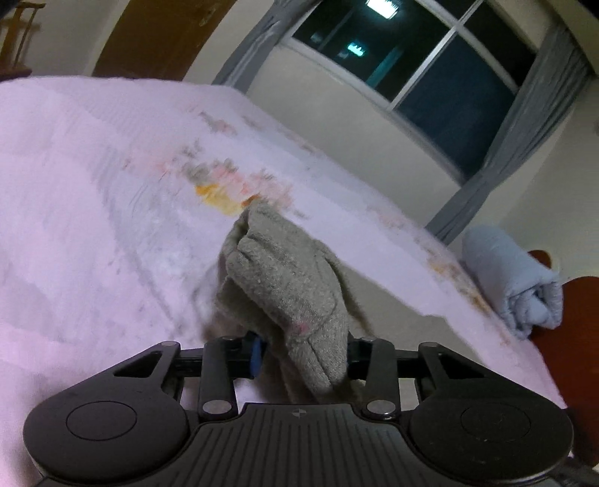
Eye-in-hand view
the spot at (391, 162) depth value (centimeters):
164.2
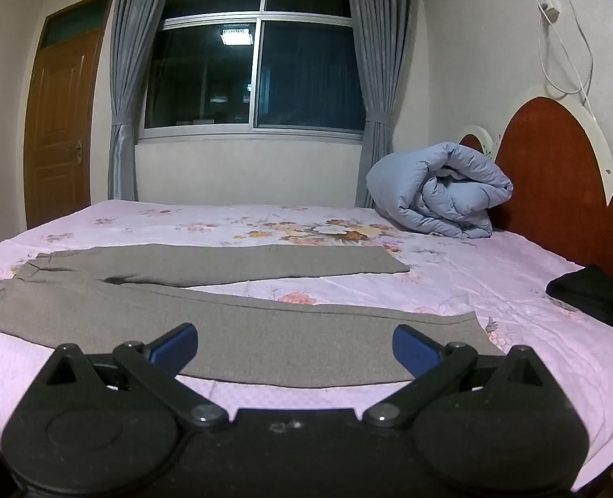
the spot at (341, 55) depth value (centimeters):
176.9
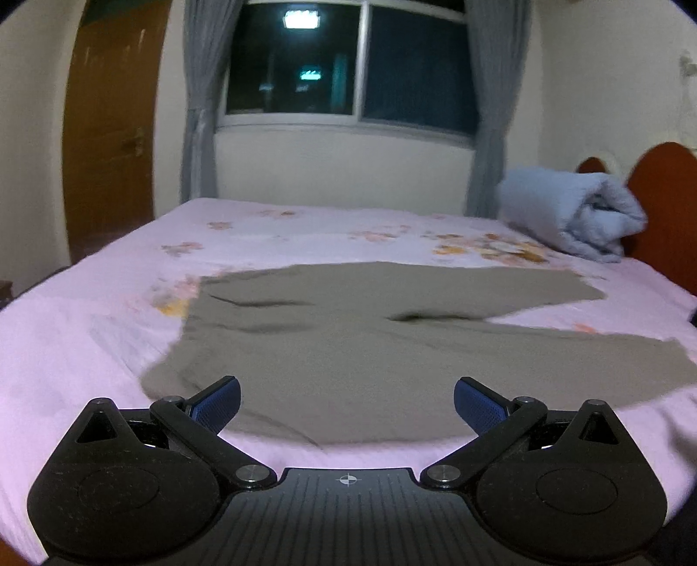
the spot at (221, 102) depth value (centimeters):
154.3
